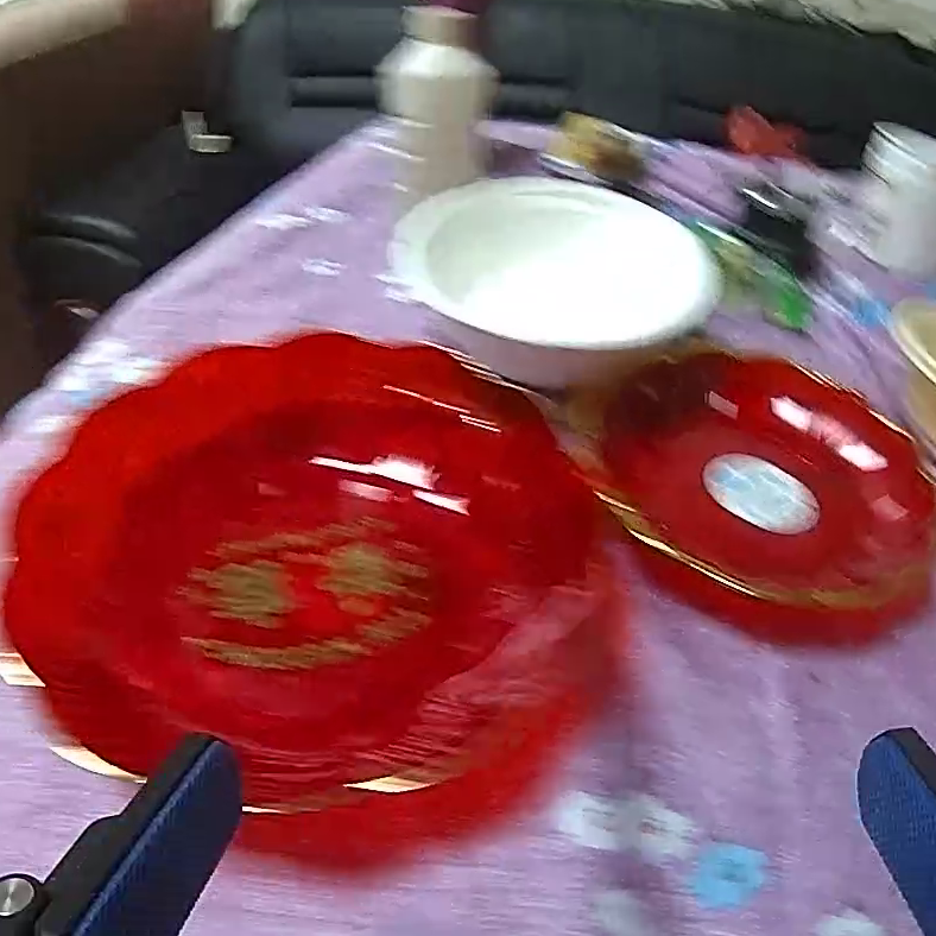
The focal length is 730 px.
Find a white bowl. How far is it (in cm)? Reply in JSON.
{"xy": [548, 280], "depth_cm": 39.4}
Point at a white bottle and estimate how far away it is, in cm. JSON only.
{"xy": [436, 82], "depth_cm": 39.3}
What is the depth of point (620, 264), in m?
0.383
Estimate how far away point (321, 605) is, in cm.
25.0
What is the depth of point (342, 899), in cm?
17.9
